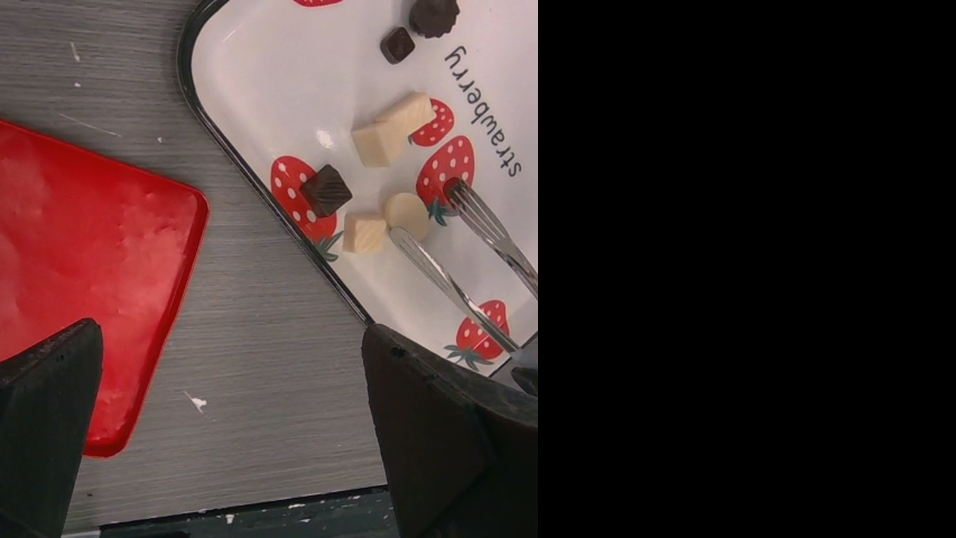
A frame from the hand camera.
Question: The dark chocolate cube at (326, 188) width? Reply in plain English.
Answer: Edge to edge, the dark chocolate cube at (326, 188) spans 2.6 cm.

